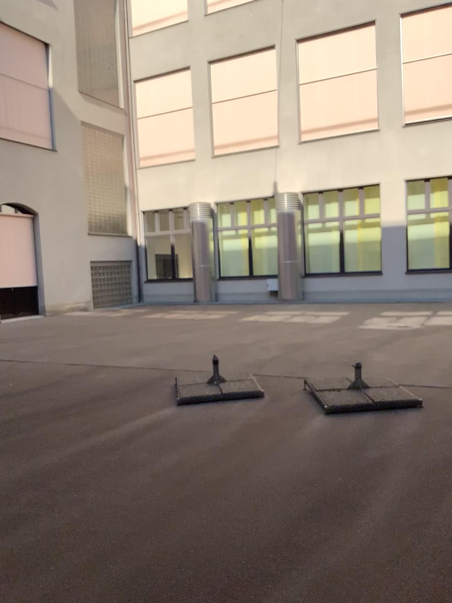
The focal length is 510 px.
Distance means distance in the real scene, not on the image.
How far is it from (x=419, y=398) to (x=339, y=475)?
175cm

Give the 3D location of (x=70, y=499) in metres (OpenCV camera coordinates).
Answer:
(-0.96, 1.22, 3.12)

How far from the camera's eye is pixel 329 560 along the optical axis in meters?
2.37

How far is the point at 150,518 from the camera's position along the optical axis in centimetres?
285

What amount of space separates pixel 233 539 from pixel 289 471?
0.86 metres

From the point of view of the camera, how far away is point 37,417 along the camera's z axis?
4859mm

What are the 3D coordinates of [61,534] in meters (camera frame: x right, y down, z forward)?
(-0.89, 1.26, 2.73)

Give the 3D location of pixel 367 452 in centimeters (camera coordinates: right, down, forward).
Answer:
(99, 108, 359)

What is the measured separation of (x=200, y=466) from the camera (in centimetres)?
351

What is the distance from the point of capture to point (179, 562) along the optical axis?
95.4 inches

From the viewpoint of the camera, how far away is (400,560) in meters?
2.35

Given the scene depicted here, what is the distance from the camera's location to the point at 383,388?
16.1 feet

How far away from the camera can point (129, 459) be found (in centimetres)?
371

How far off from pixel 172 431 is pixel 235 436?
57 centimetres

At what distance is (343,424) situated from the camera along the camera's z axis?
4172 millimetres
